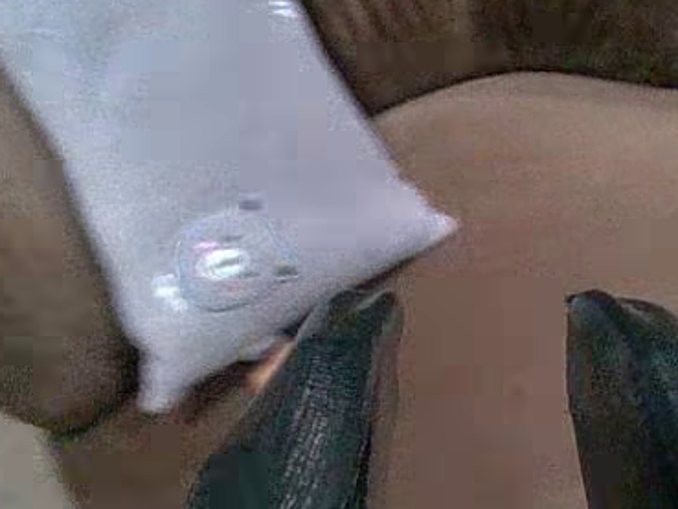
1. Please report the distance between the lens and pixel (173,206). In cm, please. Roughly is fine. Just the number.
52
2. Would pixel (45,315) be more than 100 cm from the camera in this shot?
No.
3. Pixel (57,443) or pixel (313,278): which one is nearer the camera?
pixel (313,278)
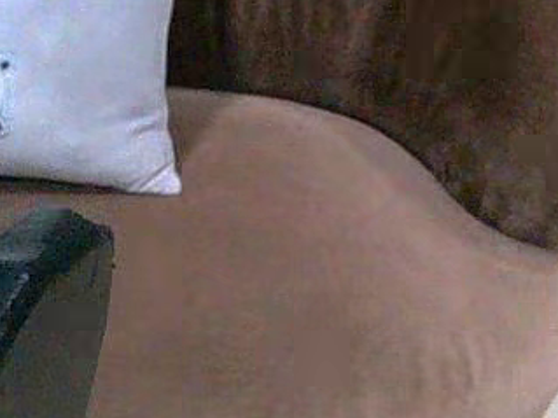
4. Please report the distance between the lens and pixel (32,224). In cm, please. Roughly is fine. Just the number.
9
5. Would pixel (445,56) be more than 150 cm from the camera in this shot?
No.
